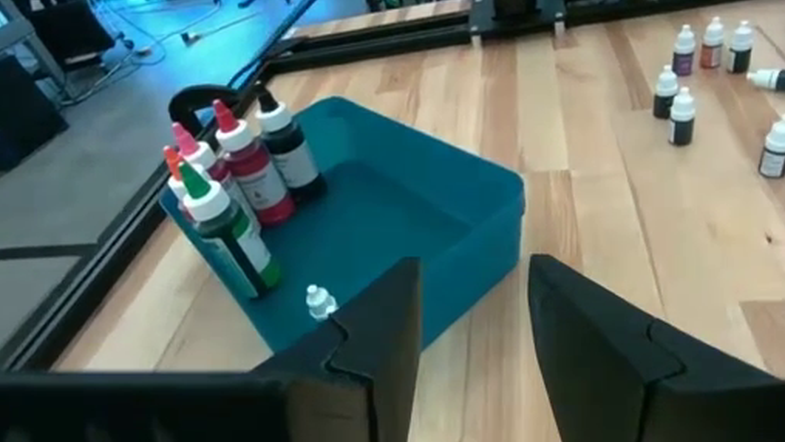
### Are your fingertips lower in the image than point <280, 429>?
no

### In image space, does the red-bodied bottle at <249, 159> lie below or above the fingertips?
above

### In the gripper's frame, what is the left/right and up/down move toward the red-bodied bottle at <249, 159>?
left by 16.2 centimetres, down by 6.0 centimetres

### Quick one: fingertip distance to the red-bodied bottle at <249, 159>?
around 34.6 centimetres

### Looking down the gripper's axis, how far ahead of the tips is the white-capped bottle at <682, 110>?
around 30.5 centimetres

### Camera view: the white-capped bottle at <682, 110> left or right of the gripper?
right

